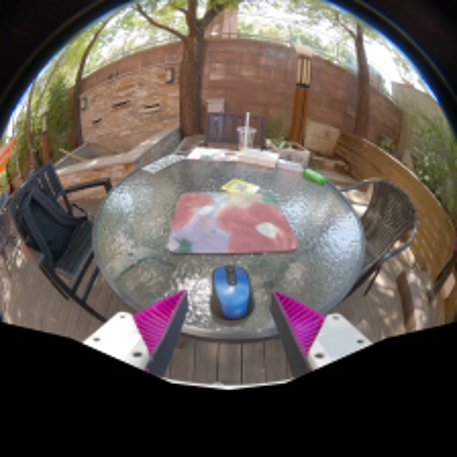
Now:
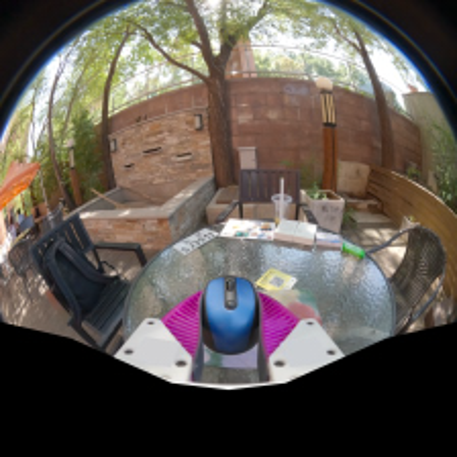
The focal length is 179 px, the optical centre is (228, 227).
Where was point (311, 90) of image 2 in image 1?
[289, 55]
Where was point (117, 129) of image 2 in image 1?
[88, 88]
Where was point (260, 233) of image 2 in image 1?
[224, 157]
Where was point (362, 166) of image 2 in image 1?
[332, 129]
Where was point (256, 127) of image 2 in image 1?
[227, 82]
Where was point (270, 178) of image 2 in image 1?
[236, 122]
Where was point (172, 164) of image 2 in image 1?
[139, 115]
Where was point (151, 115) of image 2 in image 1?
[124, 71]
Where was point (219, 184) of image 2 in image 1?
[184, 133]
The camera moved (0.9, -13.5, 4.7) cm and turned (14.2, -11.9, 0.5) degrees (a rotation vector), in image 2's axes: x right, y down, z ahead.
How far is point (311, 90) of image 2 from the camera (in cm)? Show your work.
Same point in image 1: (289, 55)
Lens distortion: too large to triangulate
Depth by eye ≈ 240.8 cm
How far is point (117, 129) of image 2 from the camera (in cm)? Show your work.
Same point in image 1: (88, 88)
Lens distortion: too large to triangulate
Depth by eye ≈ 331.3 cm
